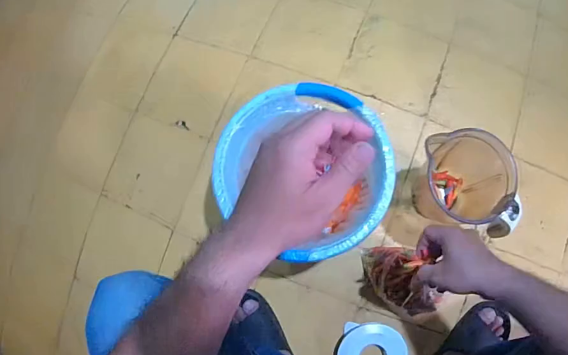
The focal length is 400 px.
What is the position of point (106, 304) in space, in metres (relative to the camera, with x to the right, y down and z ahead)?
(-0.180, 0.123, 0.352)

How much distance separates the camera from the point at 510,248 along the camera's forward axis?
0.702 m

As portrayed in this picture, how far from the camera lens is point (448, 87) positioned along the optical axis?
0.757 metres

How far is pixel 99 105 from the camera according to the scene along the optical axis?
0.843 metres

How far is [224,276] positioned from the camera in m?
0.290

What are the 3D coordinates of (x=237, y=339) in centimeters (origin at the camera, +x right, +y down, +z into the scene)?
(-5.4, 17.4, 40.0)

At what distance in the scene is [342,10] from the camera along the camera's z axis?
81.8 cm

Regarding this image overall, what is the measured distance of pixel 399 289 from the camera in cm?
64.7

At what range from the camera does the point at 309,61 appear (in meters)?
0.805

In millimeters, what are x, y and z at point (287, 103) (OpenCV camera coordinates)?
(3, -102, 537)

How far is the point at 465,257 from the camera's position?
40.5 centimetres

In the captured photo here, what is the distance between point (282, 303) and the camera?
2.381 feet
